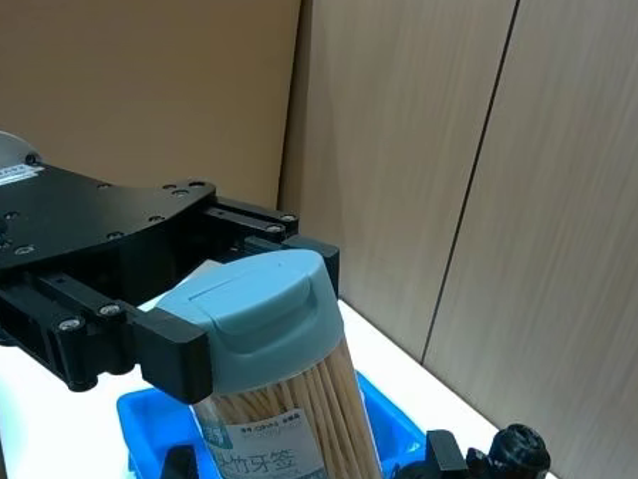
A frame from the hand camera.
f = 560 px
does the camera sit more than 100 cm from the spot at (x=579, y=137)
Write 1 for yes and 0 for no.
=> 0
What depth does the camera see the spot at (x=580, y=306) at?
=> 54.9 cm
what is distance of the spot at (x=243, y=211) to the camera
=> 19.8 cm
